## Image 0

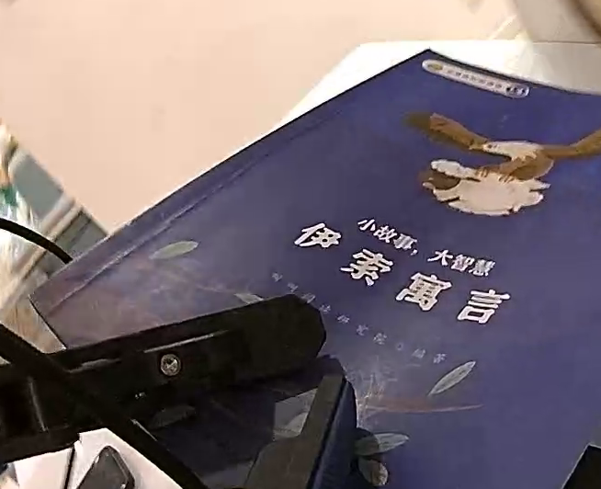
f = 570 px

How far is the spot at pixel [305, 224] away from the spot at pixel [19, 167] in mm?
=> approximately 1903 millimetres
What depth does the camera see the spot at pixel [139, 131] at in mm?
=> approximately 1512 millimetres
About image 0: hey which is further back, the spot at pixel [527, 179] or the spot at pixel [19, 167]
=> the spot at pixel [19, 167]
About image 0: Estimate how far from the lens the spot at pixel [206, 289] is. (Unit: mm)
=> approximately 163 millimetres
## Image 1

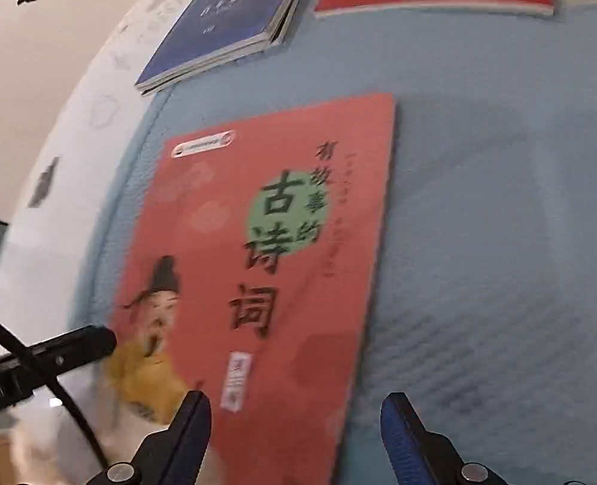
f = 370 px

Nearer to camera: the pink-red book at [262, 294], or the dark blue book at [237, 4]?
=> the pink-red book
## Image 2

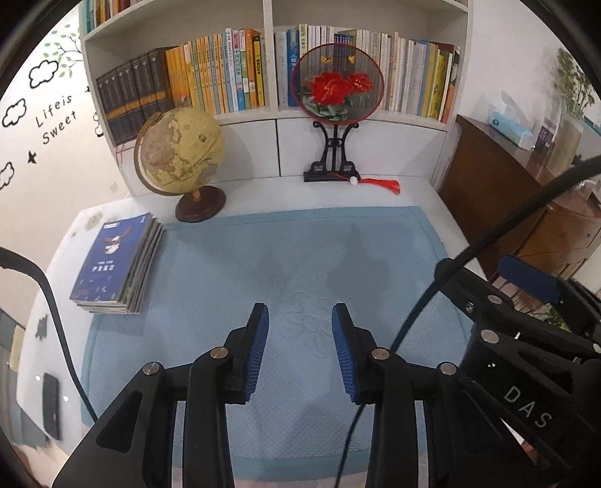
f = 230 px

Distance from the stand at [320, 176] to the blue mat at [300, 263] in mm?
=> approximately 286 millimetres
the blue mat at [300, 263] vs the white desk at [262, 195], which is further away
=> the white desk
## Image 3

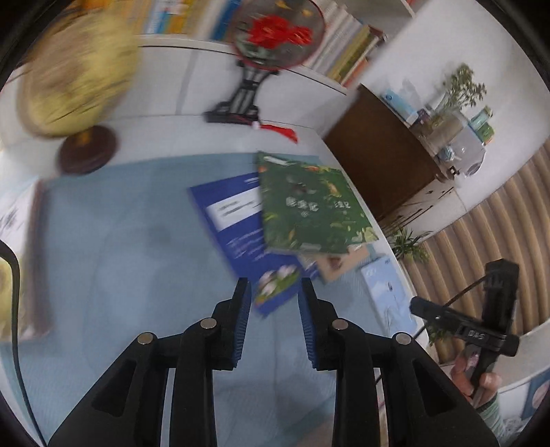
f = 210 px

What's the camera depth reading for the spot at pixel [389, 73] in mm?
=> approximately 491 millimetres
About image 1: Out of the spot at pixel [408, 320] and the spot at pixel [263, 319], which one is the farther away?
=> the spot at pixel [263, 319]
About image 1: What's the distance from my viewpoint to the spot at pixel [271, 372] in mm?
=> approximately 160 millimetres
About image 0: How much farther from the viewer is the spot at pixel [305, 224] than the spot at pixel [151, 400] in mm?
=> approximately 50 millimetres
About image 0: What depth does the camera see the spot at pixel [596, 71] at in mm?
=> approximately 454 millimetres
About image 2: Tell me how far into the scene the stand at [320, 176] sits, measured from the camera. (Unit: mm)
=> approximately 593 millimetres
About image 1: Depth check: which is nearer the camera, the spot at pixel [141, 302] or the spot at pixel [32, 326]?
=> the spot at pixel [141, 302]
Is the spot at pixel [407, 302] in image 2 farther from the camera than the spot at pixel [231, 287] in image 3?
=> yes
